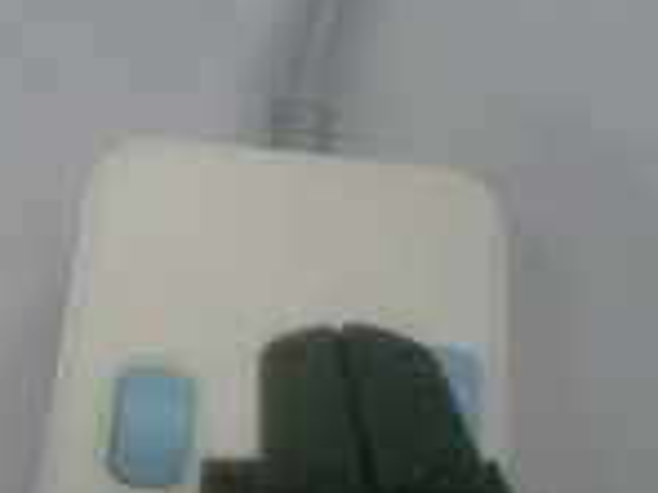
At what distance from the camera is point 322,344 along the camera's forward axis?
0.424ft

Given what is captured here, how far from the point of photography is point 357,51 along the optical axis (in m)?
0.212

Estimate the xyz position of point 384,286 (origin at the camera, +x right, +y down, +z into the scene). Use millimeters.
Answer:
(9, 7, 158)

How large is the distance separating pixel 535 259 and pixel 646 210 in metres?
0.027

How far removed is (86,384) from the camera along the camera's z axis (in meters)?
0.145

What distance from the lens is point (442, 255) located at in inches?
6.38

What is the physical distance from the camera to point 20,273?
18.1 centimetres

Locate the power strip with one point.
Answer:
(202, 255)

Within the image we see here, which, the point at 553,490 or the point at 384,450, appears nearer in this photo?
the point at 384,450

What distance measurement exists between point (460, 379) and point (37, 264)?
8.4 centimetres

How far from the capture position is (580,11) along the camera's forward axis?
22.5 cm

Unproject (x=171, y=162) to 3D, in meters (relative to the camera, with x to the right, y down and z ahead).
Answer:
(-0.027, -0.014, 0.163)

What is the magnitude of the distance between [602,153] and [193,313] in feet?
0.336

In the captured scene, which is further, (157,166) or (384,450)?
(157,166)

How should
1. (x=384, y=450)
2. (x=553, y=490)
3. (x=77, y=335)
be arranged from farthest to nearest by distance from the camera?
(x=553, y=490) > (x=77, y=335) > (x=384, y=450)

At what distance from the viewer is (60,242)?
0.185 meters

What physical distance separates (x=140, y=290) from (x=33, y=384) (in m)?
0.036

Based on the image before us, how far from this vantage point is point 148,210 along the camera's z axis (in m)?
0.158
